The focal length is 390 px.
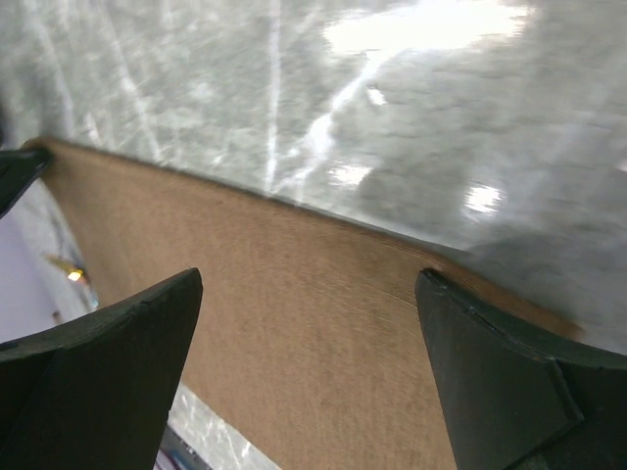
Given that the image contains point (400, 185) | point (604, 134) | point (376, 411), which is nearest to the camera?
point (604, 134)

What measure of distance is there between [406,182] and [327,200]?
0.040 metres

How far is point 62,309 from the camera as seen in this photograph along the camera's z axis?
0.737m

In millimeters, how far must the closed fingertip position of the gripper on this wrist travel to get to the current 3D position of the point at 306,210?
41

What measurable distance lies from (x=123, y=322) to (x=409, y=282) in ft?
0.342

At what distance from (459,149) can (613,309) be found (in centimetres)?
6.5

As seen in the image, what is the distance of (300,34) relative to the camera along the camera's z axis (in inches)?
5.63

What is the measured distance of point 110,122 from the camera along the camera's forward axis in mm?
275

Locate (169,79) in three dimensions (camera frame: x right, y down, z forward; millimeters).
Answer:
(-82, -83, 208)

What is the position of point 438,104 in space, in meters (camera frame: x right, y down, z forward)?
(0.037, -0.040, 0.120)

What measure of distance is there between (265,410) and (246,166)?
0.199 meters

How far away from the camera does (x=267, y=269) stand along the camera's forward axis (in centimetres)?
21.8

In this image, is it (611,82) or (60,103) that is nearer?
(611,82)

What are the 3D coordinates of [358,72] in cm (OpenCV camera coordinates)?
(1.3, -5.6, 13.4)

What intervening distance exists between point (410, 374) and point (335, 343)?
4.4cm

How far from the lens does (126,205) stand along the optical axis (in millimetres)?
312

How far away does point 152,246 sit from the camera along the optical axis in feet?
1.024

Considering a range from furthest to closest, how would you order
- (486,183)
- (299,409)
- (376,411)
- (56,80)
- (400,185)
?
(56,80) → (299,409) → (376,411) → (400,185) → (486,183)

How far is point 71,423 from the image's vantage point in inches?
2.94

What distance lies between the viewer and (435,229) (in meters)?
0.139

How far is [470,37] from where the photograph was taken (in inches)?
4.22

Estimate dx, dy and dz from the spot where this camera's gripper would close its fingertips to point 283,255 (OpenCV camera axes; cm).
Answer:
(-1.5, -0.7, 5.4)

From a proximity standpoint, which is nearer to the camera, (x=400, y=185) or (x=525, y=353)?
(x=525, y=353)

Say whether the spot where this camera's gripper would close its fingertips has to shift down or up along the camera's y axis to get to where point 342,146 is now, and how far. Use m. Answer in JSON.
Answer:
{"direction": "up", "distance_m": 0.052}

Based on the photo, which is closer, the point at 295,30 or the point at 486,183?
the point at 486,183

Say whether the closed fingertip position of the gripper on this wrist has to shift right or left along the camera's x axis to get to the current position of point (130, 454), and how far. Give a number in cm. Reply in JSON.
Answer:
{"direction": "left", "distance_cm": 4.3}

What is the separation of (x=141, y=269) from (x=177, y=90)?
20.1 centimetres
